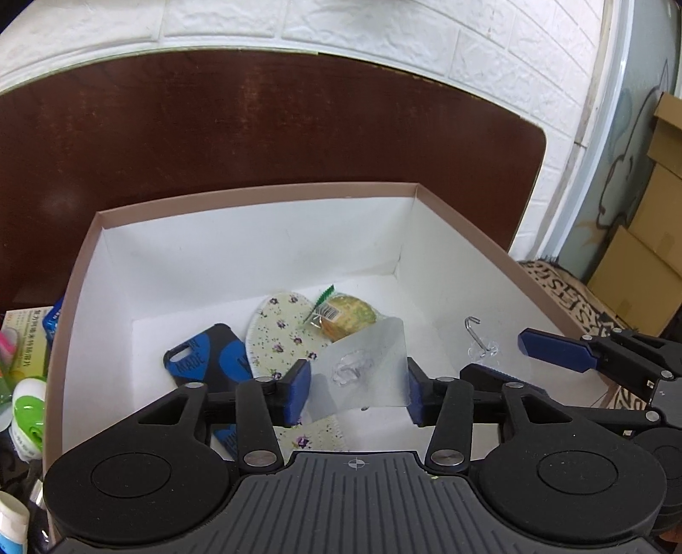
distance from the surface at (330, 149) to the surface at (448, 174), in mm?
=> 148
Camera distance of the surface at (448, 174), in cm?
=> 33.1
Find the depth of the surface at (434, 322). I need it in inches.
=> 12.8
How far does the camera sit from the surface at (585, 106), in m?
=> 0.433
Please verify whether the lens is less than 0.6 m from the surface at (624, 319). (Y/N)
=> N.
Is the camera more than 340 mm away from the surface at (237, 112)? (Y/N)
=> N.
